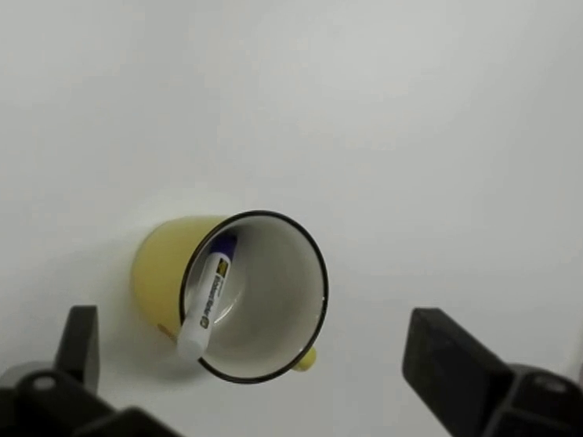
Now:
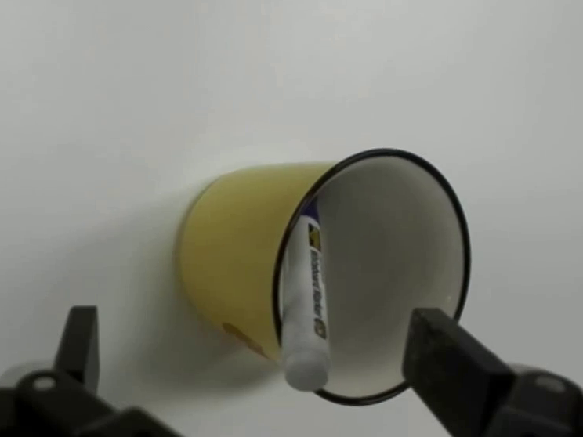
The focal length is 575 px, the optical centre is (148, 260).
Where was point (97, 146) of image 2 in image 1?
[78, 195]
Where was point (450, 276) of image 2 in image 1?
[314, 300]
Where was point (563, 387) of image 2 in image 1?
on the gripper
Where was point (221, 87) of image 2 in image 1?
[171, 159]
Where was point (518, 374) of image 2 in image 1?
on the gripper
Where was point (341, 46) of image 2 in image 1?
[264, 133]
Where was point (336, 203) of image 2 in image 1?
[246, 246]
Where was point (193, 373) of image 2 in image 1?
[140, 366]
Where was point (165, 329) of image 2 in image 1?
[121, 330]
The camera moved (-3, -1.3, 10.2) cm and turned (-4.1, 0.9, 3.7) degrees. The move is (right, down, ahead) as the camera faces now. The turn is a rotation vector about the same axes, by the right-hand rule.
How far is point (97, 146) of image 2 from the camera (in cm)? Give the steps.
Same point in image 1: (78, 195)
Lens distortion: small
Corrected for the turn = (78, 195) rotated by (4.1, -0.9, -3.7) degrees = (63, 158)
Shift in x = 63 - 97 = -34 px
Pixels from centre = 63 - 148 = -85 px
Depth = (focal length · move right - pixels from centre · move ahead) / shift = (575 · (-3) - (-85) · 10.2) / (-34) = (-1725 - (-867)) / (-34) = -858 / (-34) = 25.2 cm
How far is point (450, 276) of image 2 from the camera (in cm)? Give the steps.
Same point in image 1: (314, 300)
Lens distortion: small
Corrected for the turn = (314, 300) rotated by (4.1, -0.9, -3.7) degrees = (305, 248)
Shift in x = 305 - 450 = -145 px
Pixels from centre = 305 - 148 = 157 px
Depth = (focal length · move right - pixels from centre · move ahead) / shift = (575 · (-3) - 157 · 10.2) / (-145) = (-1725 - 1601.4) / (-145) = -3326.4 / (-145) = 22.9 cm
